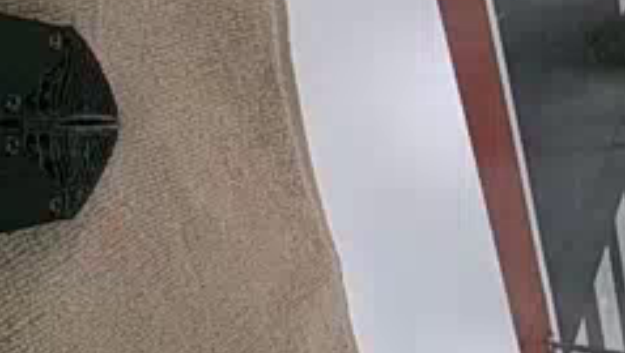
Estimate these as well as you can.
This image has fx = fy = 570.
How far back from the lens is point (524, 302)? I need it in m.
2.86
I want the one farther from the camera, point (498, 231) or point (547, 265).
point (547, 265)
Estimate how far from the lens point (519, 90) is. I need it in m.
2.95
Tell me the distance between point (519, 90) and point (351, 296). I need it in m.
2.88
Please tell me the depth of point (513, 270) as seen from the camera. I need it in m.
2.77
